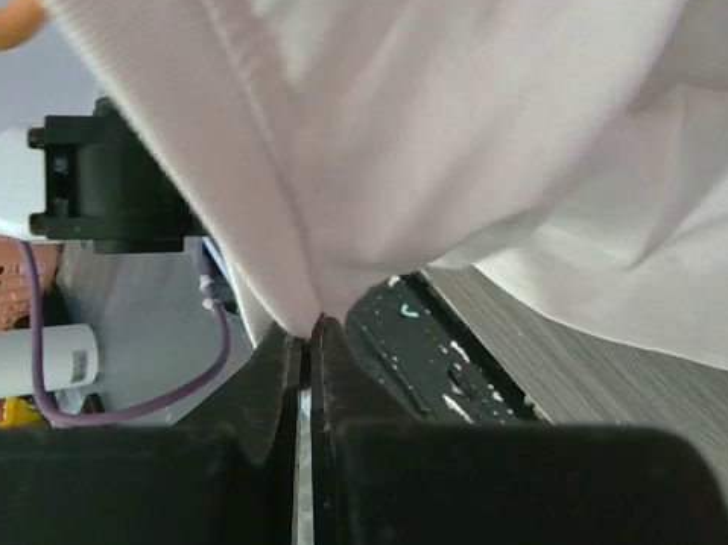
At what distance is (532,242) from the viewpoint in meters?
0.277

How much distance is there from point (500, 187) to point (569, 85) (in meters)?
0.032

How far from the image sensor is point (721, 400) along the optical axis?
0.768 ft

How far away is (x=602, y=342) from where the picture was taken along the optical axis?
0.264 metres

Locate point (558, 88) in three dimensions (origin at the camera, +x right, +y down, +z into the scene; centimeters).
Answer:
(5.1, -4.9, 16.0)

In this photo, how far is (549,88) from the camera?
15.9 centimetres

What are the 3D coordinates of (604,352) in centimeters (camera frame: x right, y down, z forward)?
(10.2, 3.4, 26.4)

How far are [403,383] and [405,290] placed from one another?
0.053 m

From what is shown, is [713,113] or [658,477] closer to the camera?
[658,477]

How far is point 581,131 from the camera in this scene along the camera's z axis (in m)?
0.167

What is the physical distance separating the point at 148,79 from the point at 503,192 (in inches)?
4.08

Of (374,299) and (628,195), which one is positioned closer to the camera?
(628,195)

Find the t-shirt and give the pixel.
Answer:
(446, 84)

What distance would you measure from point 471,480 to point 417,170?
0.121 metres

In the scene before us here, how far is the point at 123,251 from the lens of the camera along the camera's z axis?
329 millimetres

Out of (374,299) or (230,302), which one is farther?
(230,302)

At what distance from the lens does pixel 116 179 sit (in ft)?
1.014

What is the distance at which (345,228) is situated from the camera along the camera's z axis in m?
0.142
